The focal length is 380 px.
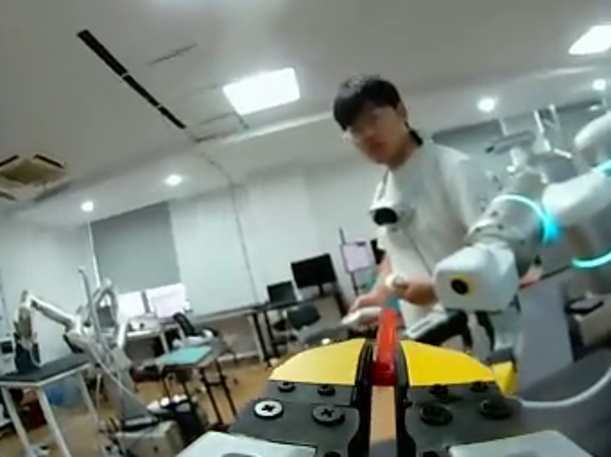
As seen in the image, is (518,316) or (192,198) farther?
(192,198)

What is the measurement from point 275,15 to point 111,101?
56.77 inches

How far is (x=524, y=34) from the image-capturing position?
2814 millimetres

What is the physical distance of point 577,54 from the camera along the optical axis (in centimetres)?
345.4

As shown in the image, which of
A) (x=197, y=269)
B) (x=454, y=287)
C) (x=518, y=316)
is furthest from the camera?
(x=197, y=269)

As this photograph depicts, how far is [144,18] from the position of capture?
1779mm

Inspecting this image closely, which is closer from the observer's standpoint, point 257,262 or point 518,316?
point 518,316

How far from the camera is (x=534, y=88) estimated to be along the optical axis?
4040 millimetres

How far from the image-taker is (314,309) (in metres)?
3.118

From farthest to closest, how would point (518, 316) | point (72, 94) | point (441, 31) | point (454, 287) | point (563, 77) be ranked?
1. point (563, 77)
2. point (441, 31)
3. point (72, 94)
4. point (454, 287)
5. point (518, 316)

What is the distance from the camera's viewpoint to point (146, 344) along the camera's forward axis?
5.218 m

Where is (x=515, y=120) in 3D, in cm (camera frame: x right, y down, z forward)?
(301.9, -154.0, 474.9)

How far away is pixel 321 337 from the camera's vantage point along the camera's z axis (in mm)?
2960

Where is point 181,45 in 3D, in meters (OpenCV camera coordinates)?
(-0.853, -1.126, 2.166)

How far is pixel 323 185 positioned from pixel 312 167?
293mm

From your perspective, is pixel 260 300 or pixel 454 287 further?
pixel 260 300

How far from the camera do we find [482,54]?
3.173 m

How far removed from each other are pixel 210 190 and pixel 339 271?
7.048ft

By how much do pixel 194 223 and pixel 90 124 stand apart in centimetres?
267.2

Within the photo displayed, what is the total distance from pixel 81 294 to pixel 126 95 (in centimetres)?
365.5

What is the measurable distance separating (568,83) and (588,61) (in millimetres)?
442

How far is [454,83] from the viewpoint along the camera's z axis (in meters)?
3.865

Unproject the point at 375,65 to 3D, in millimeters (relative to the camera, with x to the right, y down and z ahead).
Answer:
(581, -1432, 3079)
